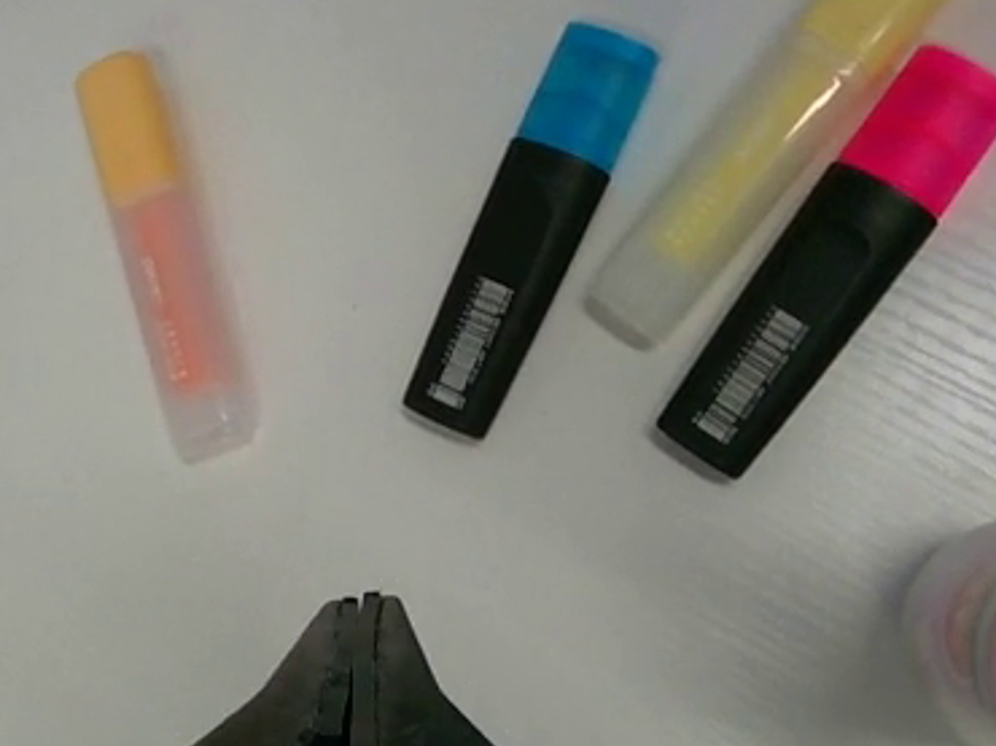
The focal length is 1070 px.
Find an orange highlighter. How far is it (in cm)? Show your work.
Pixel: (141, 168)
Edges: (107, 59), (221, 450)
Apparent span = √((221 - 107)² + (450 - 59)²) = 407 px
Real span ≈ 11.6 cm
Distance = focal length × real span / apparent span = 1070 × 11.6 / 407 = 30.5 cm
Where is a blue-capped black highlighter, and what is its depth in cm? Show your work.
Pixel: (561, 160)
Edges: (439, 424), (619, 33)
Apparent span = √((619 - 439)² + (424 - 33)²) = 430 px
Real span ≈ 10.4 cm
Distance = focal length × real span / apparent span = 1070 × 10.4 / 430 = 25.9 cm
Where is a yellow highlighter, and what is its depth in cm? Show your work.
Pixel: (870, 12)
Edges: (749, 81), (822, 141)
Apparent span = √((822 - 749)² + (141 - 81)²) = 94 px
Real span ≈ 2.2 cm
Distance = focal length × real span / apparent span = 1070 × 2.2 / 94 = 25.0 cm
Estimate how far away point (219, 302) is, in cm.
29.7
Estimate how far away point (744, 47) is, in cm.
26.0
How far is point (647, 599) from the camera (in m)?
0.258
